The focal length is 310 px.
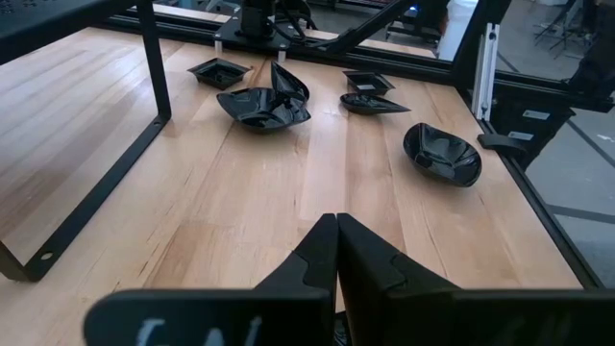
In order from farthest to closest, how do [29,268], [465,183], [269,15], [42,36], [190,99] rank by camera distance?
[269,15], [190,99], [465,183], [29,268], [42,36]

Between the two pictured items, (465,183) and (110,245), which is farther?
(465,183)

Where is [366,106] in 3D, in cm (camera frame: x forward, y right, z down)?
(42.1, 7.7, -9.4)

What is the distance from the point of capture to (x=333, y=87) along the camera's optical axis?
1.567ft

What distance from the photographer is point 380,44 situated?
0.640m

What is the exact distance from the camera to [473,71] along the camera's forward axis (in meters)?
0.523

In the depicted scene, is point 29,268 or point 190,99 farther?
point 190,99

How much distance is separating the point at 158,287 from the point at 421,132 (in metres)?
0.310

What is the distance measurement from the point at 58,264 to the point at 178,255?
77mm

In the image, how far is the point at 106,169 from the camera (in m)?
0.283

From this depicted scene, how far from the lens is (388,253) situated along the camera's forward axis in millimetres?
74

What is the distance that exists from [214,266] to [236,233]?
0.110 ft

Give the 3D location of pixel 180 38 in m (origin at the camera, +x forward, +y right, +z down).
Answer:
(0.537, -0.226, -0.239)

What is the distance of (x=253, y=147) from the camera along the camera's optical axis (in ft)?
1.110

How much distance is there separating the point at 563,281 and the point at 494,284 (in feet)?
0.219

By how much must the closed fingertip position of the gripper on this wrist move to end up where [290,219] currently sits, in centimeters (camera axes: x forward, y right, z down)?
(16.0, -2.7, 1.9)

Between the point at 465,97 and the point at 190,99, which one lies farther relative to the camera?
the point at 465,97

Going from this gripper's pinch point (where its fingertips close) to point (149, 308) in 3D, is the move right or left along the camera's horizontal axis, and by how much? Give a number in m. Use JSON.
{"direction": "left", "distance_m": 0.027}

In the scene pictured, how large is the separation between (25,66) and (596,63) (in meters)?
0.868

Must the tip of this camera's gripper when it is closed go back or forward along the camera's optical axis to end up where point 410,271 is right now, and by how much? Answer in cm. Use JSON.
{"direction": "back", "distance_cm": 4.4}

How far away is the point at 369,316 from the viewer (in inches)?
2.68

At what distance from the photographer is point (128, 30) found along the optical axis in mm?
535

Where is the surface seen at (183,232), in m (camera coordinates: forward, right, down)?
(0.244, -0.100, 0.044)

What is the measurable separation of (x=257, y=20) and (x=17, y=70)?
0.329 meters

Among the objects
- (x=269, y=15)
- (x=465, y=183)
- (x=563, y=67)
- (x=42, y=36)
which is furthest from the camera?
(x=563, y=67)

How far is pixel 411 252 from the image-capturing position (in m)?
0.261

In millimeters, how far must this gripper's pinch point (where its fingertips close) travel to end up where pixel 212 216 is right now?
176
